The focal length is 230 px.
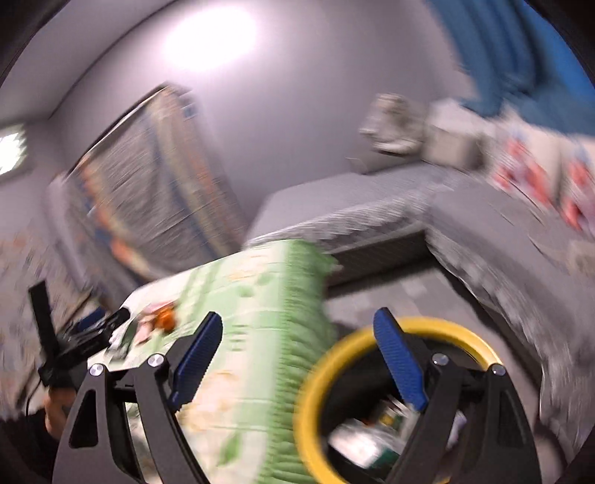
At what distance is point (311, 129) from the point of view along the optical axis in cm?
171.8

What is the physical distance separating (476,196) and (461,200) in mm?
93

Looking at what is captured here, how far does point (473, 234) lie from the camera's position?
0.622 metres

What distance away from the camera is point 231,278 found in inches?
21.30

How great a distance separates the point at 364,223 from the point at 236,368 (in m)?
0.899

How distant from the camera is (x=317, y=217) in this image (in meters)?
1.097

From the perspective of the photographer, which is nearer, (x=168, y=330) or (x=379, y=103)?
(x=168, y=330)

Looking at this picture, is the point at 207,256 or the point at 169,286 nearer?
the point at 169,286

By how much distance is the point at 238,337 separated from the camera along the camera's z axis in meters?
0.351

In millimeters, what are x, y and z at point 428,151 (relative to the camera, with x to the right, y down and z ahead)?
(1011, -787, 1429)

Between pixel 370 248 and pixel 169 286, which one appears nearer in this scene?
pixel 169 286

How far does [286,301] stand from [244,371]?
16.9cm

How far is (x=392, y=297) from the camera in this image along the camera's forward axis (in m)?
1.080

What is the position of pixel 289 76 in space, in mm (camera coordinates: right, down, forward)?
(-69, -1481, 1497)

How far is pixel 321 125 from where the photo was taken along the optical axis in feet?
5.593

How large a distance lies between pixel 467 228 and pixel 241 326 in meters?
0.798

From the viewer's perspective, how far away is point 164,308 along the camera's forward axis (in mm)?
482
